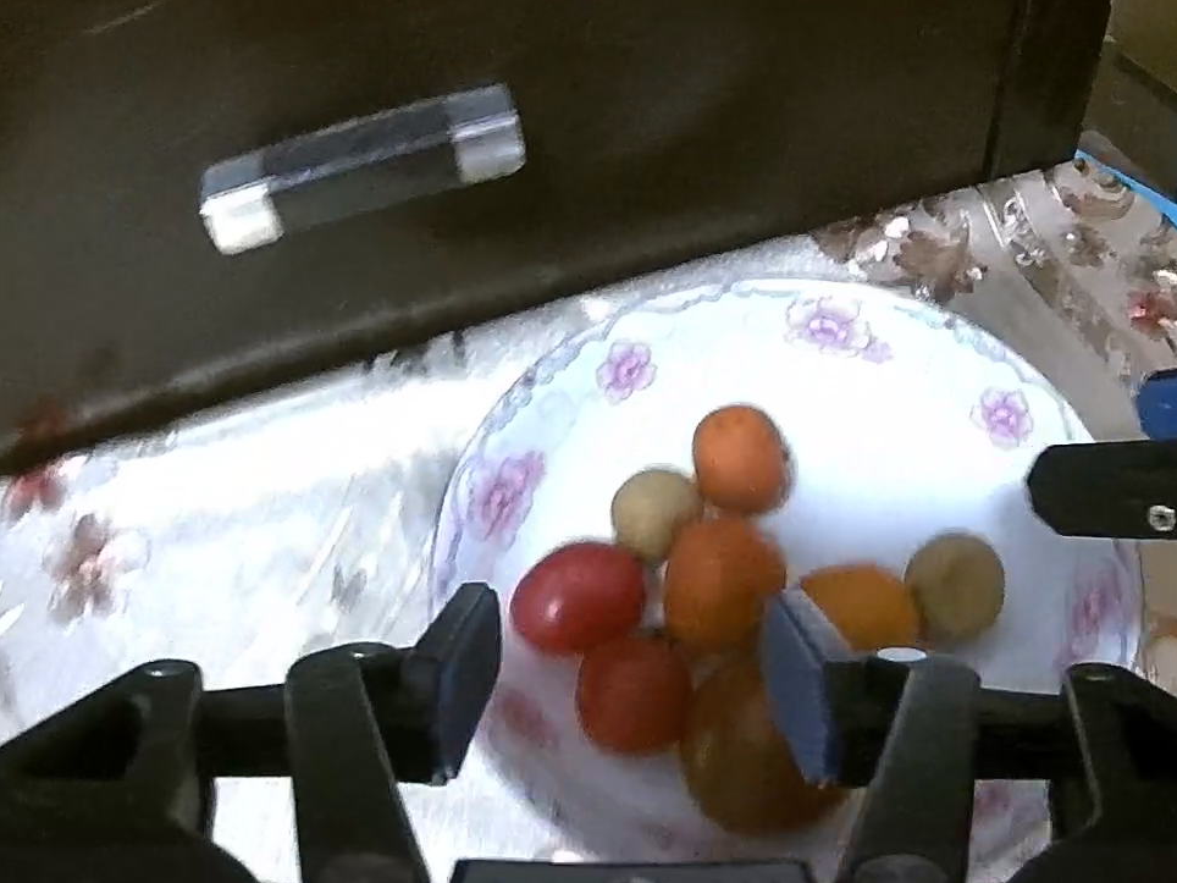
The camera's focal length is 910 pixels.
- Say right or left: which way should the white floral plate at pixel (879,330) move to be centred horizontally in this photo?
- left
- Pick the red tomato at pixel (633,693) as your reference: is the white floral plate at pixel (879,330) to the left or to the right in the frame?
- right
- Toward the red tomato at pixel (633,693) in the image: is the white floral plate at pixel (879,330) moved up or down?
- down
